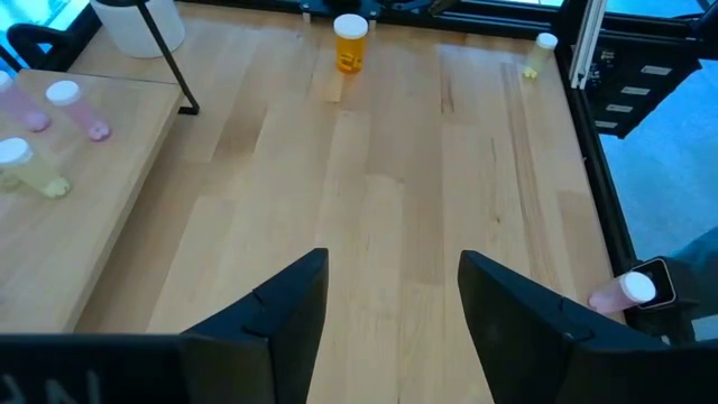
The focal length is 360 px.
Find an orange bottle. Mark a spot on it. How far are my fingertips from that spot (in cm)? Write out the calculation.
Where the fingertips would meet: pixel (395, 269), depth ≈ 11.0 cm
Orange bottle: pixel (350, 23), depth ≈ 48.0 cm
Forward = object depth - fingertip depth = 48.0 - 11.0 = 37.0 cm
Right of the fingertips ≈ -2.6 cm
Down from the fingertips ≈ -26.1 cm
Total distance = √(forward² + right² + down²) = √(37.0² + (-2.6)² + (-26.1)²) = 45.4 cm
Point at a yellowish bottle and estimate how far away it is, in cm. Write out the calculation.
Pixel: (24, 163)
Opposite edges: (21, 180), (42, 158)
Size in pixels = √((42 - 21)² + (180 - 158)²) = 30 px
Physical size ≈ 2.6 cm
Depth = focal length · physical size / size in pixels = 360 · 2.6 / 30 = 31.2 cm
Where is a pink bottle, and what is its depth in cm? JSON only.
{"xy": [63, 94], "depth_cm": 33.5}
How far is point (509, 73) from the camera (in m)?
0.55
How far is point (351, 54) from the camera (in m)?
0.50
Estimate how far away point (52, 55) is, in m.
0.49
